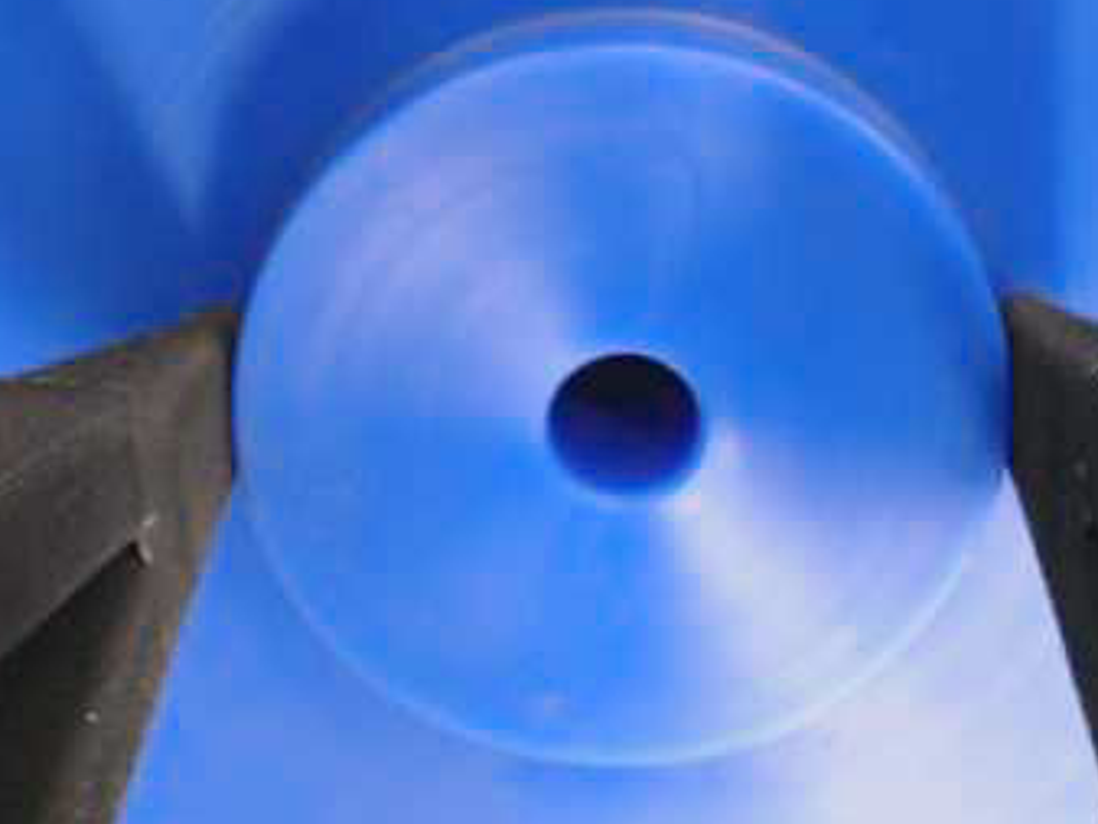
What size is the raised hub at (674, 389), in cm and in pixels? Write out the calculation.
Physical span ≈ 5.8 cm
Edge pixels: (242, 389), (1001, 389)
Apparent span = 1001 - 242 = 759 px
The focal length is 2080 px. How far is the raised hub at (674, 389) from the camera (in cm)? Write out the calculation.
Depth = focal length · physical span / apparent span = 2080 · 5.8 / 759 = 15.9 cm
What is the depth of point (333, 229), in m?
0.154
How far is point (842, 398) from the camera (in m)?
0.159
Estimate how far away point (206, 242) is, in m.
0.165
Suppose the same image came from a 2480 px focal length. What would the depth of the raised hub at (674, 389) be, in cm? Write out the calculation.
Depth = focal length · physical span / apparent span = 2480 · 5.8 / 759 = 19.0 cm
